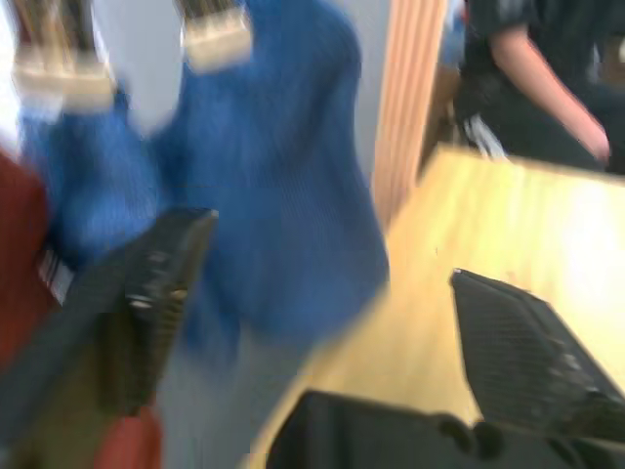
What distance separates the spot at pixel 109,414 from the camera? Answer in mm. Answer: 70 millimeters
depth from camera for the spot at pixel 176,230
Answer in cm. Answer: 8.3 centimeters
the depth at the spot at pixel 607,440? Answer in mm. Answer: 65 millimeters
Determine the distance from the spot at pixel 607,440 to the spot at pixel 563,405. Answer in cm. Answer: 0.7 centimeters
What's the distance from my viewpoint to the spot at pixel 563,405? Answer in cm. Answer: 7.0 centimeters
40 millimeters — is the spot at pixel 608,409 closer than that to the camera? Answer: no
